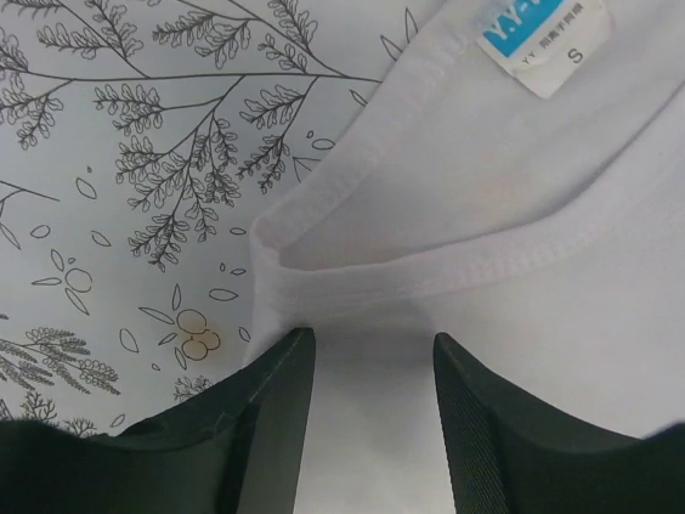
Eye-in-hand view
Query: Suppose the planner flips the frame vertically. Which side, right or left, holds the blue tag seen at (503, 40)?
A. right
B. left
Result: A
Query: Which side of the image is free of the white t-shirt seen at (582, 232), left or right?
A. right
B. left
Result: B
